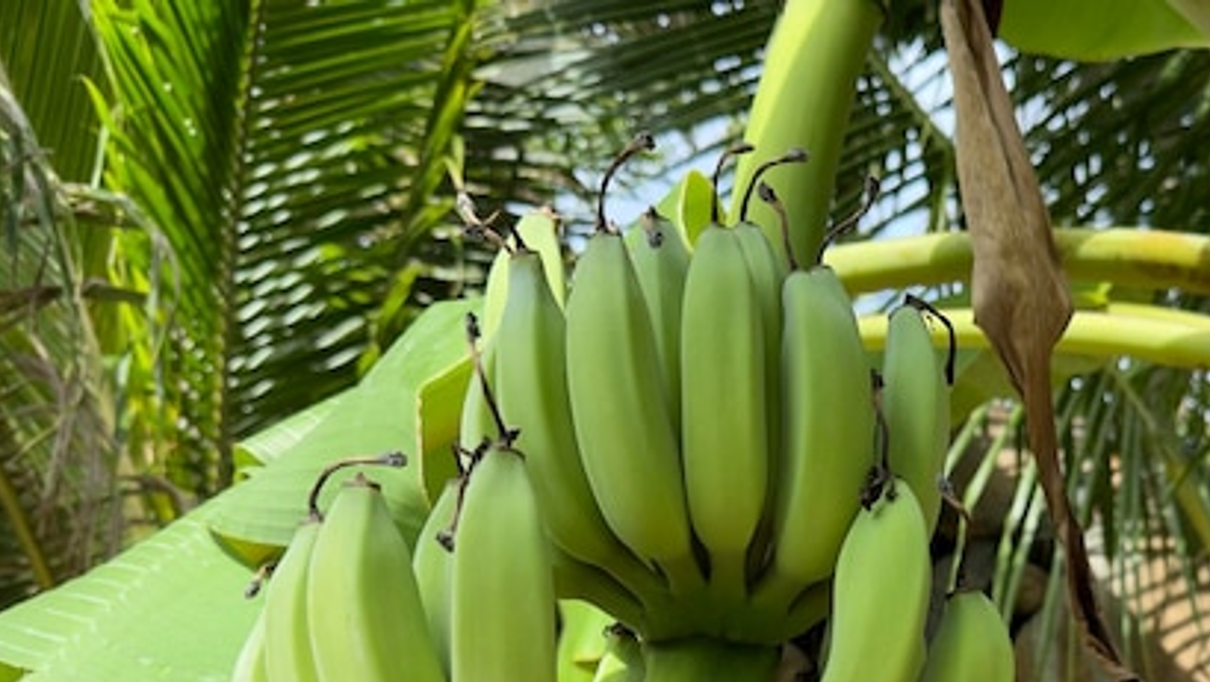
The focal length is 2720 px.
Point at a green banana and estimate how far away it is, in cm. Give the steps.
Pixel: (724, 405)
Endpoints: (721, 228), (730, 600)
Size in the image = √((730 − 721)² + (600 − 228)²) = 372 px
Physical size ≈ 15.9 cm
Distance = focal length × physical size ÷ size in the image = 2720 × 15.9 ÷ 372 = 116.3 cm
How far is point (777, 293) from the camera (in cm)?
120.6
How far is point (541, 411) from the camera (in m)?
1.17
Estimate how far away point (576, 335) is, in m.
1.16
